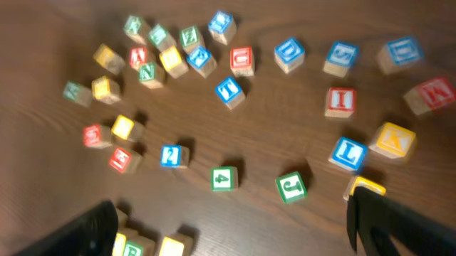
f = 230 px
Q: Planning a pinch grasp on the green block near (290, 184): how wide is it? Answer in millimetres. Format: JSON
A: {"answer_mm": 30}
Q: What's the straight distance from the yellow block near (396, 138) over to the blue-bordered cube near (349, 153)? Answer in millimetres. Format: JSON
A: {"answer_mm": 52}
